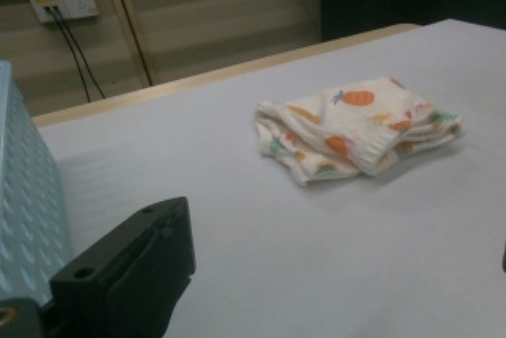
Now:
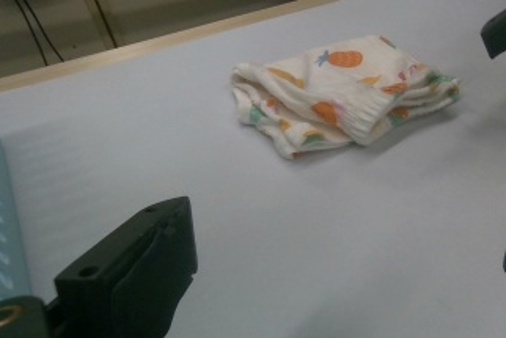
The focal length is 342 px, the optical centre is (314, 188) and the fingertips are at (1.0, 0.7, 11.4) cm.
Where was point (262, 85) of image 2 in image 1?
[282, 120]
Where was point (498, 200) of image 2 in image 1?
[497, 226]
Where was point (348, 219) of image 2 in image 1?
[353, 240]
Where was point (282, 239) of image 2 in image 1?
[292, 256]
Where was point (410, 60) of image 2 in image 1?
[417, 100]
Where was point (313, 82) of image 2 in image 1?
[328, 119]
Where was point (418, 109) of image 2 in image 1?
[422, 144]
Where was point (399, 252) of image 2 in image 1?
[400, 270]
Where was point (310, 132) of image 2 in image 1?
[323, 163]
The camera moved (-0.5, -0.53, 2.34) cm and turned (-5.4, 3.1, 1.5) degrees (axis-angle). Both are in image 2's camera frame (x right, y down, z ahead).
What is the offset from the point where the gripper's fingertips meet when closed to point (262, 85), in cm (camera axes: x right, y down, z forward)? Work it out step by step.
In image 1: (282, 120)
Lens distortion: small
Corrected for the turn = (282, 120) rotated by (5.4, -3.1, -1.5) degrees = (260, 86)
Parallax in x = 260 − 262 = -2 px, too small to triangulate
Depth ≈ 25.0 cm
Right of the camera = (x − centre x) × depth ÷ focal length = (262 − 314) × 25.0 ÷ 342 = -3.8 cm
Down from the camera = (y − centre y) × depth ÷ focal length = (85 − 188) × 25.0 ÷ 342 = -7.5 cm
From the fingertips = (right, down, depth) − fingertips = (-3.8, -7.5, 25.0) − (1.0, 0.7, 11.4) = (-4.8, -8.2, 13.6) cm
Is that point where the fingertips would close? no
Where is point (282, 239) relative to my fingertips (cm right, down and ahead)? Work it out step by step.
In image 1: (292, 256)
Lens distortion: small
Corrected for the turn = (292, 256) rotated by (5.4, -3.1, -1.5) degrees = (275, 224)
Parallax in y = 224 − 239 = -15 px
Pixels from centre = 224 − 188 = 36 px
Depth = (focal length × move down − pixels from centre × move ahead) ÷ parallax = (342 × (-0.53) − 36 × 2.34) ÷ (-15) = (-181.26 − 84.24) ÷ (-15) = -265.5 ÷ (-15) = 17.7 cm
Right of the camera = (x − centre x) × depth ÷ focal length = (282 − 314) × 17.7 ÷ 342 = -1.7 cm
Down from the camera = (y − centre y) × depth ÷ focal length = (239 − 188) × 17.7 ÷ 342 = 2.6 cm
From the fingertips = (right, down, depth) − fingertips = (-1.7, 2.6, 17.7) − (1.0, 0.7, 11.4) = (-2.7, 1.9, 6.3) cm
Is that point where the fingertips would close? no
